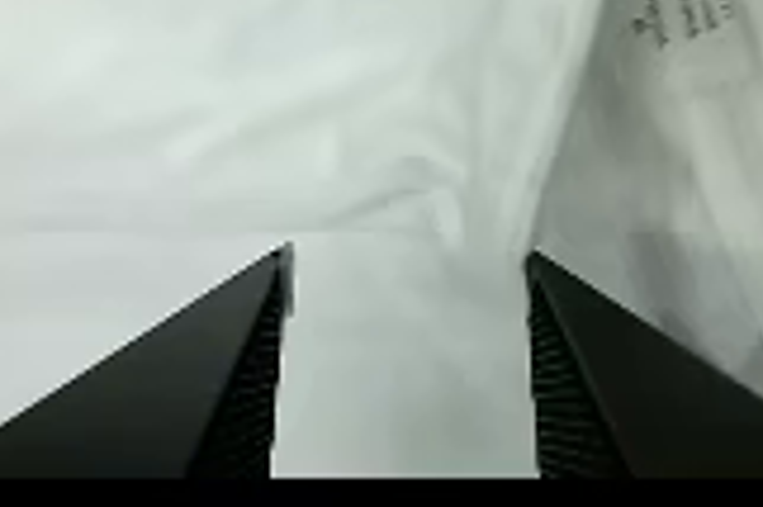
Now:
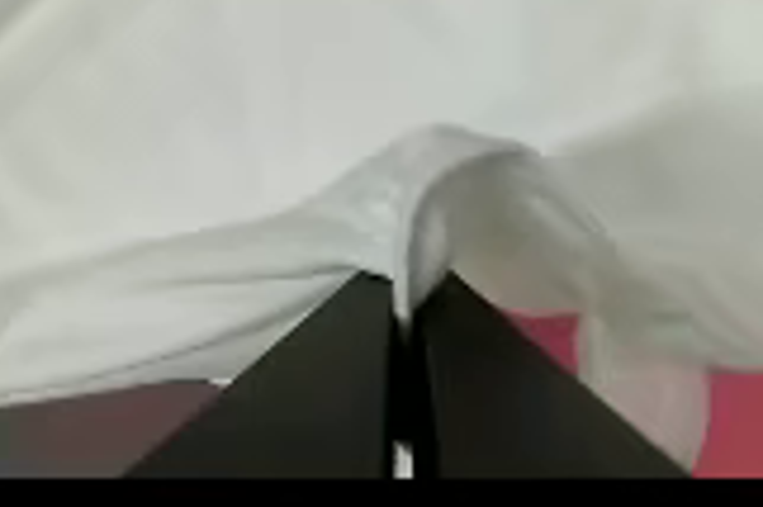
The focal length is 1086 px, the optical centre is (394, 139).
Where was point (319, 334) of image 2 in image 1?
on the gripper
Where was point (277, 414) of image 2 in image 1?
on the gripper
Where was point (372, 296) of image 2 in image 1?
on the gripper
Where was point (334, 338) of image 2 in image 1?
on the gripper
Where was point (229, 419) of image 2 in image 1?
on the gripper
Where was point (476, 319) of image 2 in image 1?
on the gripper
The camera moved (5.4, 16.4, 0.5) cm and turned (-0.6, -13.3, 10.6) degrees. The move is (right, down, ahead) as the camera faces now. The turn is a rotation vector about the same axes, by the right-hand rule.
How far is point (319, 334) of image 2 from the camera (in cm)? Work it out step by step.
Match in image 1: it moves with the camera, so can't triangulate
Depth: about 13.2 cm
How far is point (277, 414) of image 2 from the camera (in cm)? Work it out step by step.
Match in image 1: it moves with the camera, so can't triangulate
Depth: about 11.1 cm
